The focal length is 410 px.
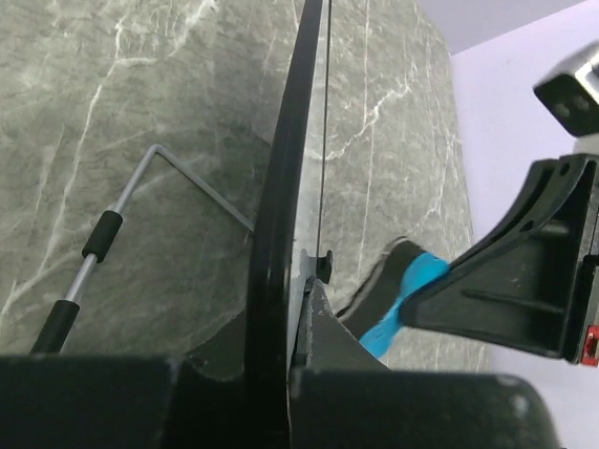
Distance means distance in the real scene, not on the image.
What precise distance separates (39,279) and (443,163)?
2.125 feet

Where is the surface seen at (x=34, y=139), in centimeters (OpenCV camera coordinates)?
(-13.3, -4.3, 20.8)

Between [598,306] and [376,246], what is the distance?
0.291m

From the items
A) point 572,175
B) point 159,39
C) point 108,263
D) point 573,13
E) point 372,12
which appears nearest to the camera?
point 572,175

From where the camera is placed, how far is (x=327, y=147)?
16.63 inches

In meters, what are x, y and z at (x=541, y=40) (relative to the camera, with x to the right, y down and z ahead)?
(0.474, -0.360, 0.793)

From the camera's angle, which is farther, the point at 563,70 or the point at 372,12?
the point at 372,12

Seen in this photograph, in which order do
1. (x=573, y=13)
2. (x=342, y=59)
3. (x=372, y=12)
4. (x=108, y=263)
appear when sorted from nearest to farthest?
(x=108, y=263), (x=342, y=59), (x=372, y=12), (x=573, y=13)

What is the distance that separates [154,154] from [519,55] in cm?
82.4

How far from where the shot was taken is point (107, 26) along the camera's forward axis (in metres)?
0.251

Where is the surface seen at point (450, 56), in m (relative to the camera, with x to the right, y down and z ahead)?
(0.334, -0.371, 0.904)

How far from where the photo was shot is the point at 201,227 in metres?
0.281

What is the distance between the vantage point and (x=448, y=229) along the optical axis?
680 mm

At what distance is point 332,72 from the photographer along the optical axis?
1.494 ft

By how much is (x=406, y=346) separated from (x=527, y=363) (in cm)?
41.1

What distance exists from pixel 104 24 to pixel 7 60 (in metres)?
0.064

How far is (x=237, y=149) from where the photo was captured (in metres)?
0.320

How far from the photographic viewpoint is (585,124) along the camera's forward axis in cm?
22.1

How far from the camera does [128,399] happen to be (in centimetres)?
3.2

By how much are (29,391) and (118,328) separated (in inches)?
8.34

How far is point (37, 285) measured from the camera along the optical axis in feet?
0.649

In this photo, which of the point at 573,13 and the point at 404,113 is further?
the point at 573,13
